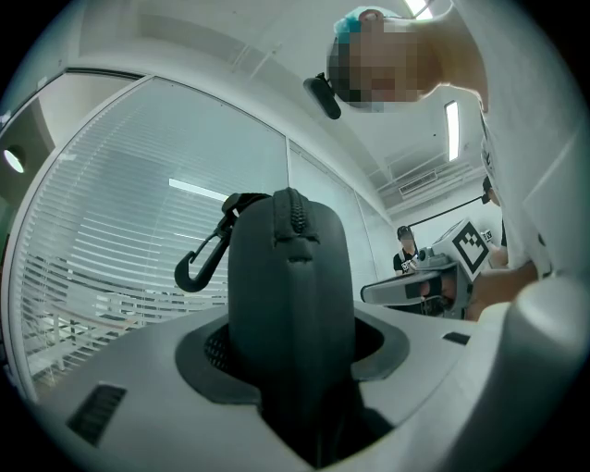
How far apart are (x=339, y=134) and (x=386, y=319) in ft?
8.475

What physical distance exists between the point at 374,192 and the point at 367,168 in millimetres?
540

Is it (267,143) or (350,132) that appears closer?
(267,143)

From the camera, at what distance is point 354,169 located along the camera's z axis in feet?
6.888

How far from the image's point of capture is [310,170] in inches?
43.52

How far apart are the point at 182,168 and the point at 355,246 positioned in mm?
1323

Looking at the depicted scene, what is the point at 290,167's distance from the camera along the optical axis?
0.880 m

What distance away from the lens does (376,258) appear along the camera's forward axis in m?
1.495

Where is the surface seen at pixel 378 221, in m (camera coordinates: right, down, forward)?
(1.376, -0.234, 2.086)

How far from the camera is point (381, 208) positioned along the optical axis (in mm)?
2626

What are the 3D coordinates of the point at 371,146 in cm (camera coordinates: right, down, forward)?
(137.3, -160.8, 206.6)

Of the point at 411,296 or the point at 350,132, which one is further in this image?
the point at 350,132

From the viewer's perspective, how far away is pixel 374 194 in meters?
2.565

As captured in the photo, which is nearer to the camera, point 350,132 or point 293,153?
point 293,153

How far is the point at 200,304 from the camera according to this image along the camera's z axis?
1.155 feet

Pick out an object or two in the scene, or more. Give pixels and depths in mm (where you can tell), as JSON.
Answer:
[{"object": "black hook clip", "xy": [199, 262], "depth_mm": 386}, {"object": "glasses case", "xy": [289, 276]}, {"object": "zipper", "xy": [293, 211]}]

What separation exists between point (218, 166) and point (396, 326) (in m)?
0.698

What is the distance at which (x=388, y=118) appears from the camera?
1.536 metres
